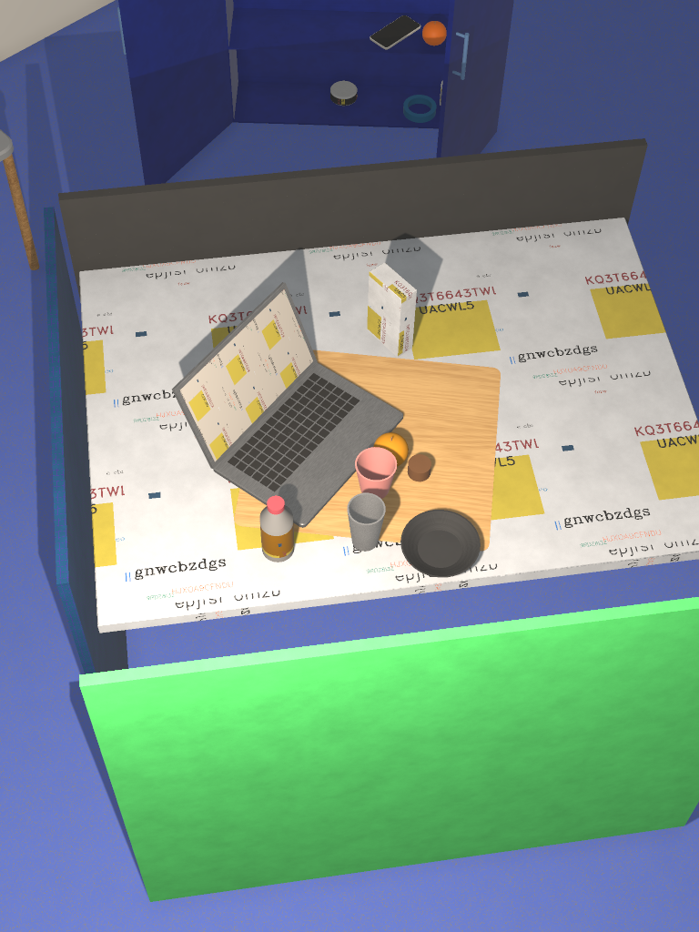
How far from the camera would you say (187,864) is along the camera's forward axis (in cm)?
282.4

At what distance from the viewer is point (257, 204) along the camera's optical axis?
2795mm

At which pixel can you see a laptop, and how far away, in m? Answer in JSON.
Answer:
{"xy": [279, 412], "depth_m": 2.660}

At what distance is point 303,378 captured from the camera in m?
2.709

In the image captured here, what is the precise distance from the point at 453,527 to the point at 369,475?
18.7 cm

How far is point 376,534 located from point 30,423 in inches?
60.49

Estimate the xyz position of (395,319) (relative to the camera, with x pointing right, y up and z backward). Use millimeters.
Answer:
(88, 281, -2676)

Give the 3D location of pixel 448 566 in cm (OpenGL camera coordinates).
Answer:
(17.5, -17.8, -248.2)

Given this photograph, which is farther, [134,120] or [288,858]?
[134,120]

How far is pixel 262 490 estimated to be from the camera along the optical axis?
2.560 meters

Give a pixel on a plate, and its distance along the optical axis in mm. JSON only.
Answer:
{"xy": [440, 543], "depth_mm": 2509}

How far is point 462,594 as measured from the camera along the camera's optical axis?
11.208 feet

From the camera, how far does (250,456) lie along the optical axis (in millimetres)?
2602

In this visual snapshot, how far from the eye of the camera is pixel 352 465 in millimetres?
2594

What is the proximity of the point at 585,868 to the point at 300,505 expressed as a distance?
3.653 feet

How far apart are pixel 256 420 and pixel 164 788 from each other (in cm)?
69.2

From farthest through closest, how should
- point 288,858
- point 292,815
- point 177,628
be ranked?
point 177,628, point 288,858, point 292,815

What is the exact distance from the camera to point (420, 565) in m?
2.472

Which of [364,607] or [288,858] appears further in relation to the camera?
[364,607]
